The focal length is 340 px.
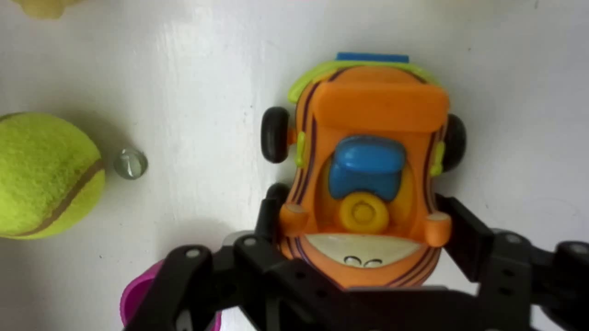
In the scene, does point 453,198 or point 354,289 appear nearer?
point 354,289

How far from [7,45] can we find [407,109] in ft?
0.70

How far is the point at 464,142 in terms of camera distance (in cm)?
15.3

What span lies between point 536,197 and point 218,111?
0.18m

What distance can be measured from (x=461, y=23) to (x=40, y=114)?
8.28 inches

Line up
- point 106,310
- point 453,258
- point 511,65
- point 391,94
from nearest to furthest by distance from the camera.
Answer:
point 391,94 → point 453,258 → point 511,65 → point 106,310

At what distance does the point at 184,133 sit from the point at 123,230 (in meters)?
0.08

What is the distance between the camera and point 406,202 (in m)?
0.14

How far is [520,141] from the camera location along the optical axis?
0.18 meters

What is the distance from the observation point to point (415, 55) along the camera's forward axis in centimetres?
16.9

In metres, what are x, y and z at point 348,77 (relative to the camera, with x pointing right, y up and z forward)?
(0.020, 0.035, 0.129)

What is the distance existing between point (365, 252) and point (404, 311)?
46 millimetres

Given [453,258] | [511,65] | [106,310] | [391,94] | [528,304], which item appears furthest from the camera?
[106,310]

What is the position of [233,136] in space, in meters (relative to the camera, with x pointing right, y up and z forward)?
(-0.036, 0.018, 0.191)

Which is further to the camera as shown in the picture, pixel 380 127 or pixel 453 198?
pixel 453 198

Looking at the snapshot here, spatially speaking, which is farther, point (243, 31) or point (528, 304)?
point (243, 31)

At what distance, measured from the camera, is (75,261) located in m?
0.23

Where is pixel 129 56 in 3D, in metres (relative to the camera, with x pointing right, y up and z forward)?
(-0.090, 0.060, 0.182)

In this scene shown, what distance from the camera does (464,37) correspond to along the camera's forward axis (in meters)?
0.17

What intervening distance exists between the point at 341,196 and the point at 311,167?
0.02m

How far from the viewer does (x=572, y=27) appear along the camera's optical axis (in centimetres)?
15.9

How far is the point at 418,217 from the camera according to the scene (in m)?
0.14

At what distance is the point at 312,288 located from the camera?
8.8 centimetres
